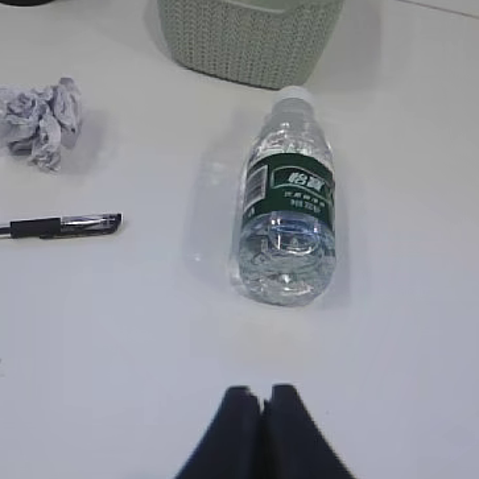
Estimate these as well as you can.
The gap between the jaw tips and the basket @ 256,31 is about 42.6 cm.
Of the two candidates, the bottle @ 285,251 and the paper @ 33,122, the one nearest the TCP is the bottle.
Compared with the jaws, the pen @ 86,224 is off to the left.
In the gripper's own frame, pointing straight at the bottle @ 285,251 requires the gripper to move down.
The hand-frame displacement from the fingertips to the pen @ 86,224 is 10.7 cm to the left, 7.4 cm down and 29.8 cm forward.
